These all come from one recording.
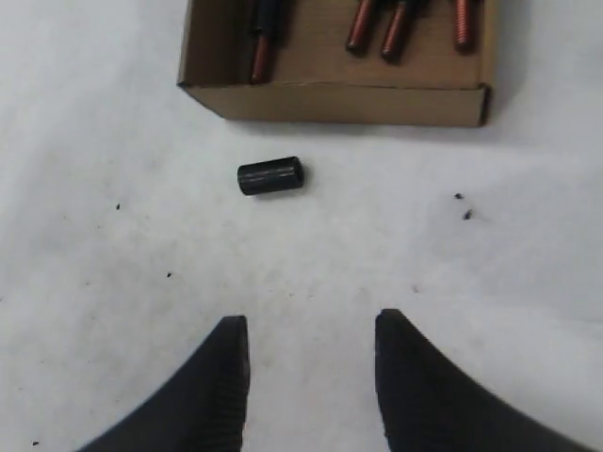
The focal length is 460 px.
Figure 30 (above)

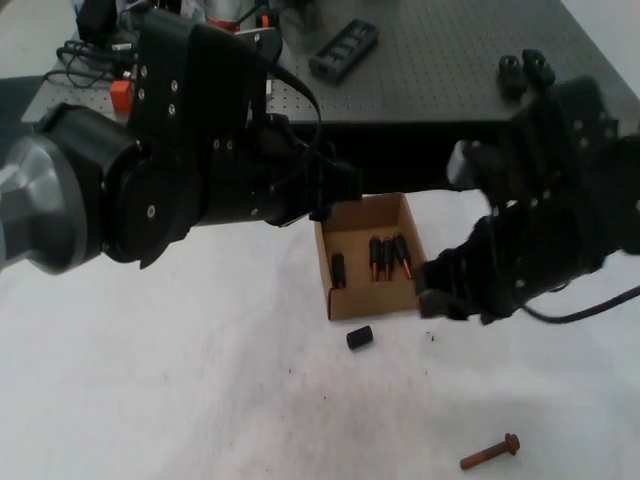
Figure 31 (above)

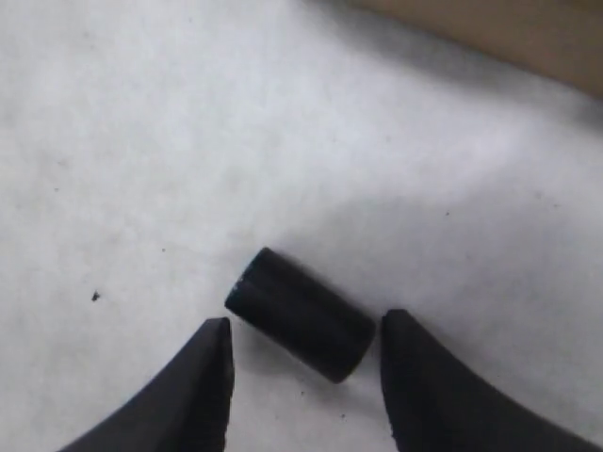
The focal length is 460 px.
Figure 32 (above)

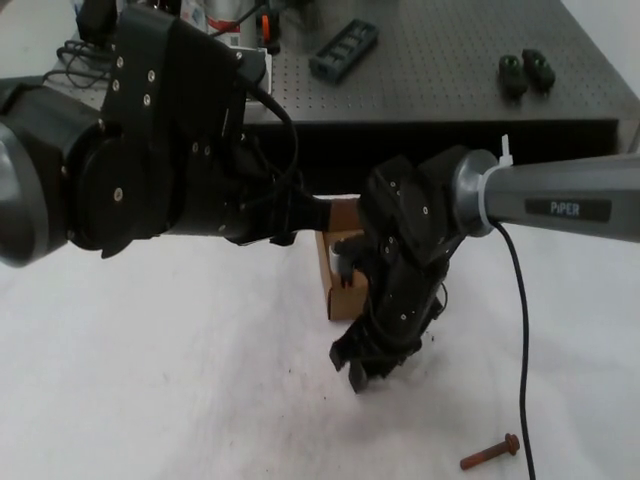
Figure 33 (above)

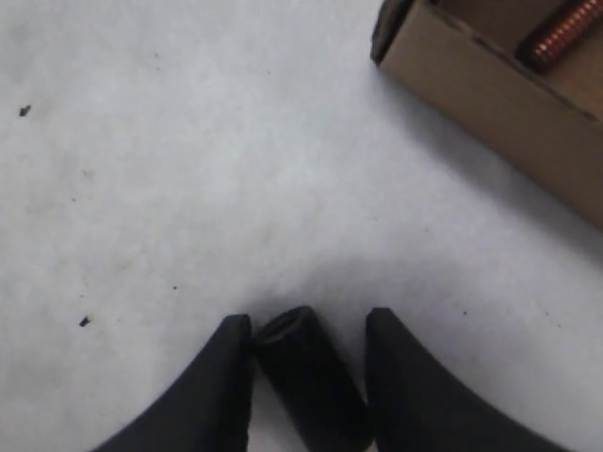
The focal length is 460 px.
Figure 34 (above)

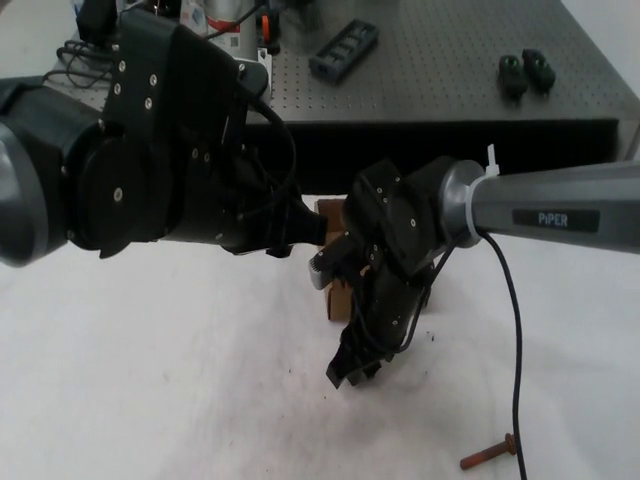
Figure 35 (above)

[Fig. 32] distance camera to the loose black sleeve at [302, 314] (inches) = 4.4
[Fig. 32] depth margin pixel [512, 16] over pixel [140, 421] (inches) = 1.1
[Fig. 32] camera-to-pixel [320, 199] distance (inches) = 4.6
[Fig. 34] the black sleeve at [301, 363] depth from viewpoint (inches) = 4.2
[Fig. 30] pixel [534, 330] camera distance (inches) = 8.5
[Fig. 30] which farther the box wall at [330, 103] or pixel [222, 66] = pixel [222, 66]
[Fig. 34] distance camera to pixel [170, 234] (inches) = 4.7
